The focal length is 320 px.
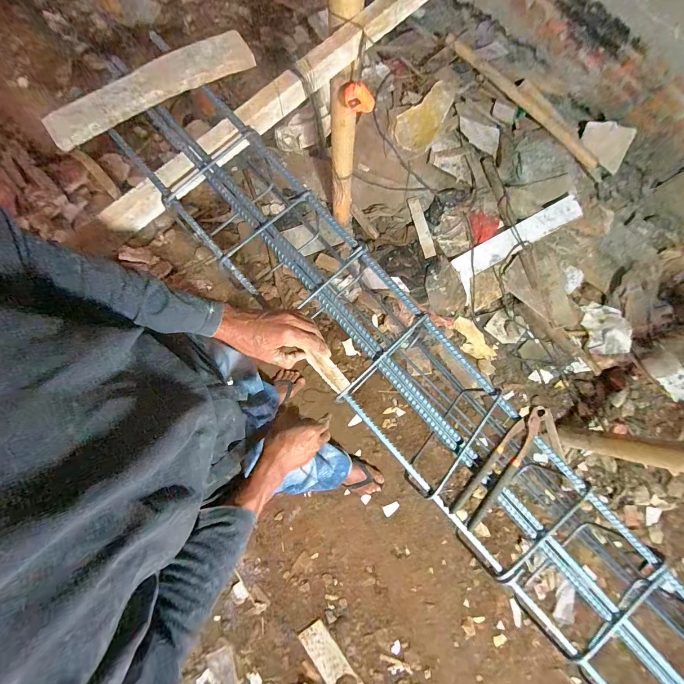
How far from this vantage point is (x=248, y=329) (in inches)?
18.29

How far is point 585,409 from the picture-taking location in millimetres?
1295

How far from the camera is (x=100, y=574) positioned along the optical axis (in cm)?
21.5

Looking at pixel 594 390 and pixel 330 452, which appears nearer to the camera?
pixel 330 452

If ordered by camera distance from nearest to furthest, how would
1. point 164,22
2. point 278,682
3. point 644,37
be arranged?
1. point 278,682
2. point 644,37
3. point 164,22

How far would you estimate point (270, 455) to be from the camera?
51.8 centimetres

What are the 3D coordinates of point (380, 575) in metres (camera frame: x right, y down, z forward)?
(0.137, 0.832, 1.151)

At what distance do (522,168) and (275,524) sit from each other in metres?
1.73

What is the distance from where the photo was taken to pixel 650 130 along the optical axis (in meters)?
1.37

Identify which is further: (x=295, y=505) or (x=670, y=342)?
(x=670, y=342)

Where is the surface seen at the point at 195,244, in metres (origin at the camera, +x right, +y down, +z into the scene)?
(-0.663, -0.442, 1.460)

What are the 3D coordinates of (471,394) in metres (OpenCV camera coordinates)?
(0.519, 0.211, 1.297)

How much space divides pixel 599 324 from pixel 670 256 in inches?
19.05

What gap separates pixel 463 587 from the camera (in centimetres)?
113.9

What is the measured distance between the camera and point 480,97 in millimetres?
1431

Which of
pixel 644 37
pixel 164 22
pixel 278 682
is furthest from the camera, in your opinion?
pixel 164 22

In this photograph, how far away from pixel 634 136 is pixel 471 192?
2.466 ft

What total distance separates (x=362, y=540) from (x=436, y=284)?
101.2cm

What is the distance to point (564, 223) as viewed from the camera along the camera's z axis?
132.4 centimetres

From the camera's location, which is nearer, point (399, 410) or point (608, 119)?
point (399, 410)

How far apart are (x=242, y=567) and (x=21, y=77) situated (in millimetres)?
2324

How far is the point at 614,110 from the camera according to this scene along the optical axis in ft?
4.65

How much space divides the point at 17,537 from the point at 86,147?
66.3 cm
